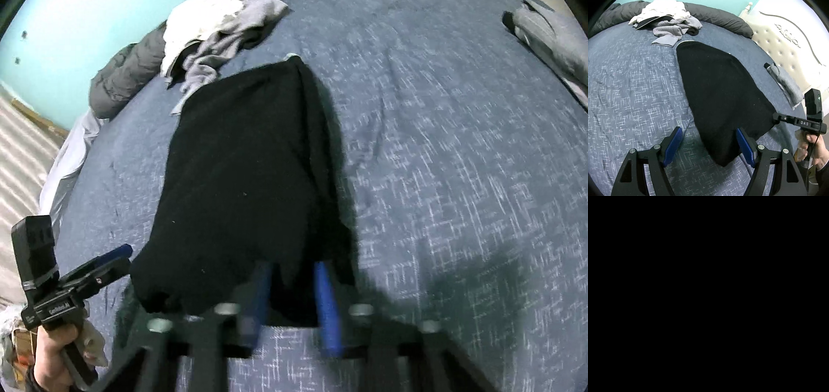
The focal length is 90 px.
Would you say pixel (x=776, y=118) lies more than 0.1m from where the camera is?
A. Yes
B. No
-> A. Yes
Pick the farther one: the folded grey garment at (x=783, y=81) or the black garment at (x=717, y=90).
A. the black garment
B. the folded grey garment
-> B. the folded grey garment
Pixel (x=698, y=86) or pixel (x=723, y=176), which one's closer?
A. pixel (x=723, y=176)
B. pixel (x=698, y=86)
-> A. pixel (x=723, y=176)
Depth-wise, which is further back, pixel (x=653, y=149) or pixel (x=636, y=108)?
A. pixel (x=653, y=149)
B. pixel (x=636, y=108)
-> B. pixel (x=636, y=108)
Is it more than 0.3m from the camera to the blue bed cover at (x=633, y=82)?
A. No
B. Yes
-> A. No
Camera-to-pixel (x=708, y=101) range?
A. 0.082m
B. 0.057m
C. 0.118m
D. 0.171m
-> D. 0.171m
